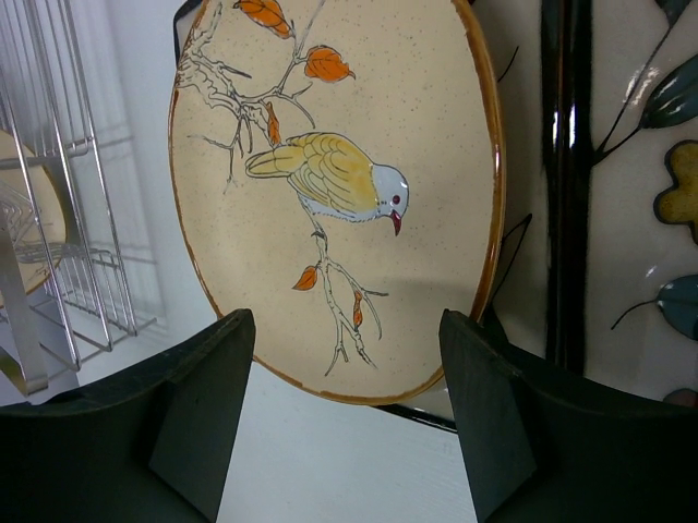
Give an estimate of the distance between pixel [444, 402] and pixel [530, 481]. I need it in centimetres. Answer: 10.8 centimetres
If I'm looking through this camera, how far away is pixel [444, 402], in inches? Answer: 7.1 inches
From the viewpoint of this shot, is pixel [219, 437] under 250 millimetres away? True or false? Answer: true
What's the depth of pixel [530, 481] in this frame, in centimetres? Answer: 7.6 centimetres
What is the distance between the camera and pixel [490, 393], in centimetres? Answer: 9.8 centimetres
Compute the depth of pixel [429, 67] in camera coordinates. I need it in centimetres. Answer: 14.1 centimetres
